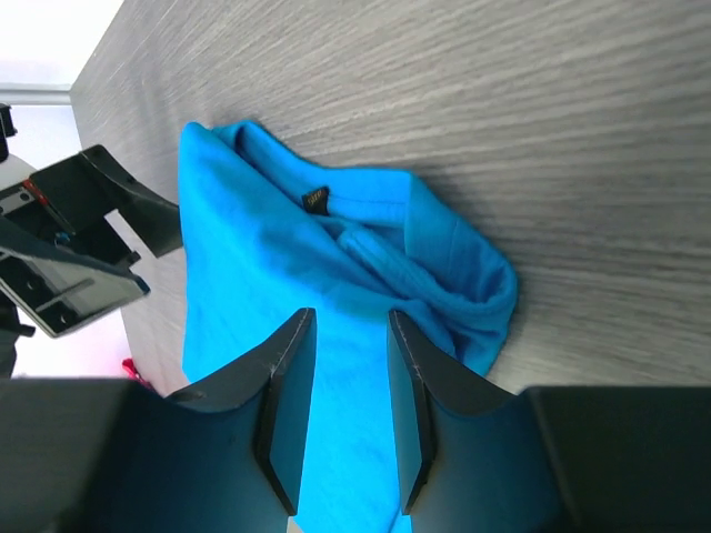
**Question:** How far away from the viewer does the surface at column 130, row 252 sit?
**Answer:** approximately 0.361 meters

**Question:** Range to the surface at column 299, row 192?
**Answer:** approximately 0.216 meters

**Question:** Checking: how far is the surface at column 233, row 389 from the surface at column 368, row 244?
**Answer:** approximately 0.104 meters

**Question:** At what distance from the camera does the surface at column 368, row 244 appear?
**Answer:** approximately 0.174 meters

